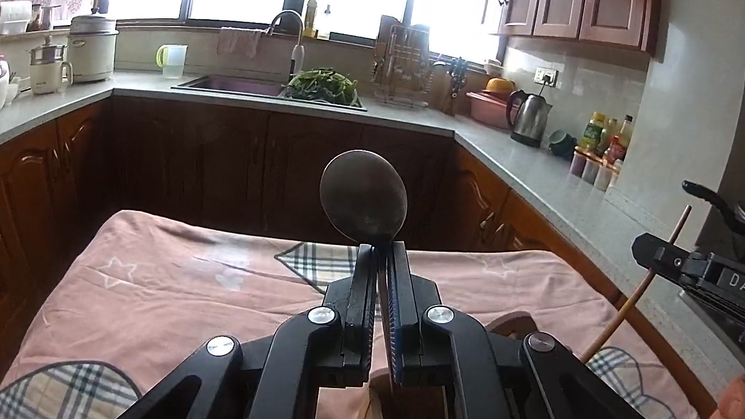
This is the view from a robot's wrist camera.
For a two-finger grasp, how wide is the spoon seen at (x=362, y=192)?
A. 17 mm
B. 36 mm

B.

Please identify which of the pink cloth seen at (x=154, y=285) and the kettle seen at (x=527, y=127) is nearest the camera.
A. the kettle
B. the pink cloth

B.

